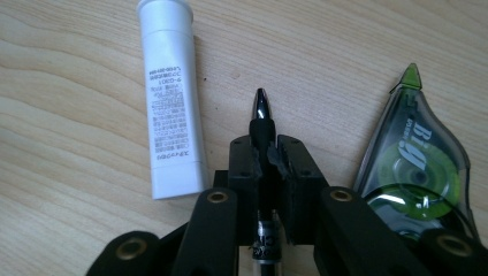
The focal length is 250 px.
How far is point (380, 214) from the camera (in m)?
0.095
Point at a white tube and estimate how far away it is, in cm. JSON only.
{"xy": [170, 108], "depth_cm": 10.0}
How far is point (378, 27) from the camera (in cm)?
13.3
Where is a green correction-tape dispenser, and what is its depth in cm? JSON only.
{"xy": [417, 167], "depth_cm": 9.8}
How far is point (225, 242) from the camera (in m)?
0.052
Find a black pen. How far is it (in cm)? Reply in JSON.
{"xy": [261, 123], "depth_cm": 9.4}
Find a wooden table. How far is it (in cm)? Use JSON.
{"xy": [345, 52], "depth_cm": 12.9}
